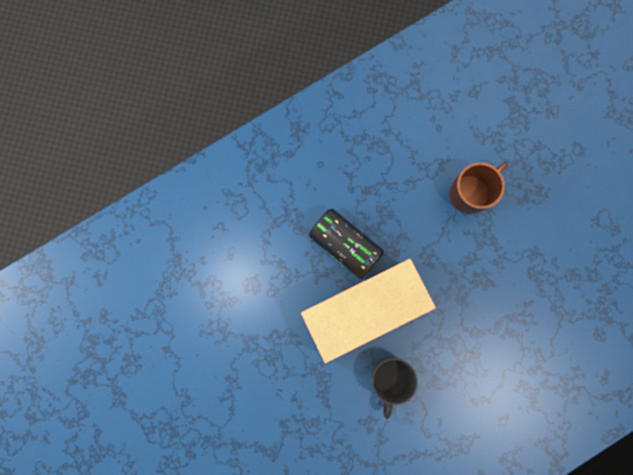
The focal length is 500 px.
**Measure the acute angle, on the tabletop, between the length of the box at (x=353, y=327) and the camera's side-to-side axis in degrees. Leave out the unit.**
26

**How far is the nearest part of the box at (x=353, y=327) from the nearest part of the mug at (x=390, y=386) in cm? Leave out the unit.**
4.4

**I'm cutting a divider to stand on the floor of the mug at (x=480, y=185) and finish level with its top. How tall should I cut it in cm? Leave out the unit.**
6.8

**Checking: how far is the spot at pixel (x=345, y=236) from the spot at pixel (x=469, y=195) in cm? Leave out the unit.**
24.9

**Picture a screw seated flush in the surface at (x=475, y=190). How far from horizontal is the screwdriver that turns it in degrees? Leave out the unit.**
90

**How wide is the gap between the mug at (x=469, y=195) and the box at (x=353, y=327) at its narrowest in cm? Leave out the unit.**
14.0

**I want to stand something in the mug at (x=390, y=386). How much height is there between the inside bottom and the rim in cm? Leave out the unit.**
5.4

